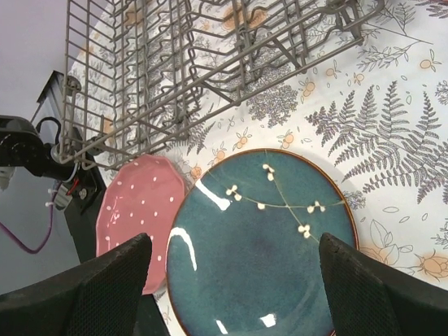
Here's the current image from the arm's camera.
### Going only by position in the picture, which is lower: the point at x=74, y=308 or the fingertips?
The point at x=74, y=308 is lower in the picture.

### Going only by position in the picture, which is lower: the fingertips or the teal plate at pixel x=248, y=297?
The teal plate at pixel x=248, y=297 is lower in the picture.

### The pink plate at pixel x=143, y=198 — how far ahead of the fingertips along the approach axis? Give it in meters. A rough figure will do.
Around 0.21 meters to go.

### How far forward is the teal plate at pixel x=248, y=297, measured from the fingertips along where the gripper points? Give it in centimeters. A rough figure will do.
Looks like 5 centimeters.

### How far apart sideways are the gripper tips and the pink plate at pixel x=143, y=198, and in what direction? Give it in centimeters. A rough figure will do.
Maybe 13 centimeters left.

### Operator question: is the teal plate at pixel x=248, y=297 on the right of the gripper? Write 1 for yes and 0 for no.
1

